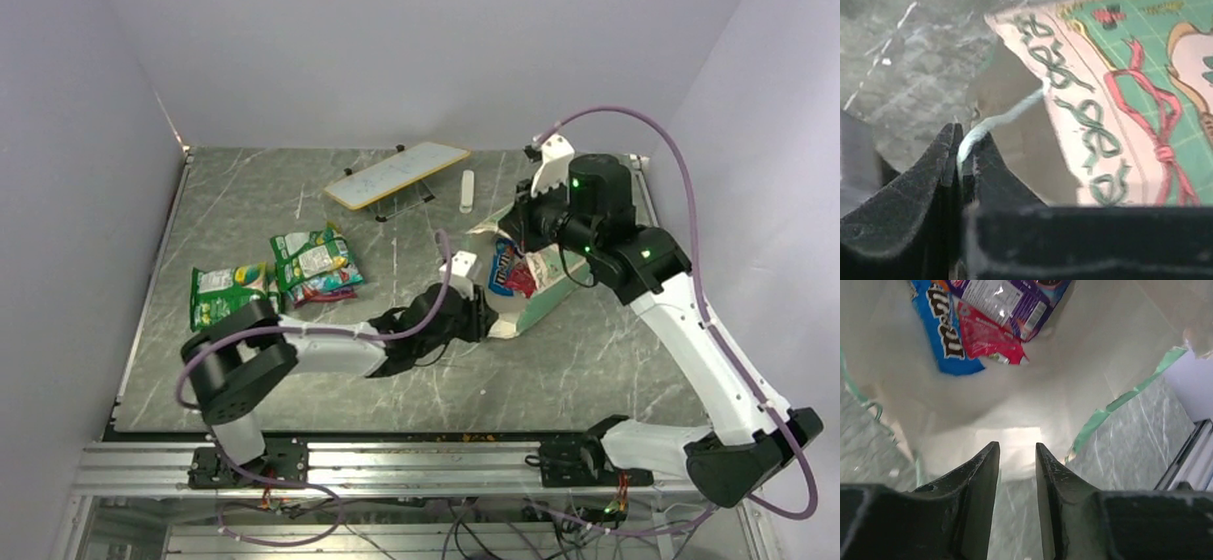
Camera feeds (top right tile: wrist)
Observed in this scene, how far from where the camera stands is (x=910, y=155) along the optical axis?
45.9cm

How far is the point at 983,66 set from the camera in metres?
0.46

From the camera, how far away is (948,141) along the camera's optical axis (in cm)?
13.8

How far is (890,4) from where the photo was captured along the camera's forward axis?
0.47 metres

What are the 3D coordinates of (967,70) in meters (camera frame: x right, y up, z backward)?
(-0.054, 0.064, -0.462)

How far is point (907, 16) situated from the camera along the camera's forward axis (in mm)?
470

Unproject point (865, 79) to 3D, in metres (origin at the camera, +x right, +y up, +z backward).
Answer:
(-0.150, 0.057, -0.467)

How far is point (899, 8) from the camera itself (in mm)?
471

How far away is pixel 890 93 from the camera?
18.30 inches

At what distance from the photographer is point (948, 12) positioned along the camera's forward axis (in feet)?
1.54

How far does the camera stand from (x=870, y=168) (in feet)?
0.66
